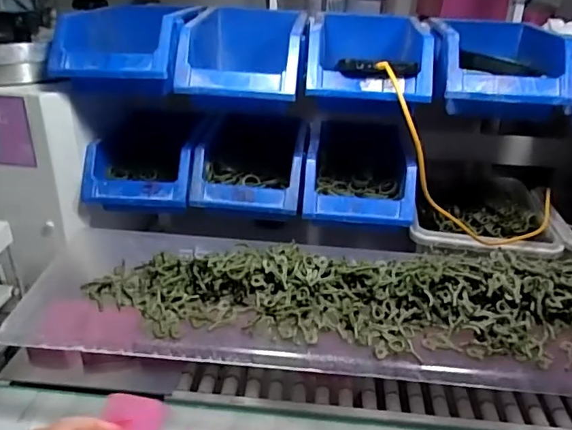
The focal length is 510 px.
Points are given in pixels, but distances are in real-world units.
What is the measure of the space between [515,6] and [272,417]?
53.7 cm

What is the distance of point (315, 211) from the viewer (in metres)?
0.56

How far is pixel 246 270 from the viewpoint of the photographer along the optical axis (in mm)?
455

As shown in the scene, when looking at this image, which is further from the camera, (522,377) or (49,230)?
(49,230)

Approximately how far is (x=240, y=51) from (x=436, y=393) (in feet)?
1.51

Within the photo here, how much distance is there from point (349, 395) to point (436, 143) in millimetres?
380

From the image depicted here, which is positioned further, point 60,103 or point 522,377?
point 60,103

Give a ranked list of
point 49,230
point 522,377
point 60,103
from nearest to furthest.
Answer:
point 522,377 → point 60,103 → point 49,230

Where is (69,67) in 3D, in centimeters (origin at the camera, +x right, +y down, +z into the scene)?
(-21.4, -14.5, 50.8)

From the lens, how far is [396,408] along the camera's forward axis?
49.0 centimetres

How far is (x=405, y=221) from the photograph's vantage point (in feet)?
1.78

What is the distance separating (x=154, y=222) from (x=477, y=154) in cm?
47.4

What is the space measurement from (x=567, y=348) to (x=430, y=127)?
373mm

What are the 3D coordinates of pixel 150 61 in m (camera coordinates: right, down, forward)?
(-0.133, -0.150, 0.505)

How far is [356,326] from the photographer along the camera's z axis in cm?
42.9

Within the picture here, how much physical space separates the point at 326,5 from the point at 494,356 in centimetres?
58.3

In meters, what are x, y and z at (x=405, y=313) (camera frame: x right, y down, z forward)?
(0.104, 0.086, 0.440)

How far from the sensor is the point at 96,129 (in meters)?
0.60

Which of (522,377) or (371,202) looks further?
(371,202)

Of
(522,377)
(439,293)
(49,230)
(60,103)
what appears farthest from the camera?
(49,230)

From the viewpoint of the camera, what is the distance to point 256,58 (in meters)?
0.65

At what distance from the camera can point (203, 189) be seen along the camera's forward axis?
0.56 metres

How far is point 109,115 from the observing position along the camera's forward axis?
608mm
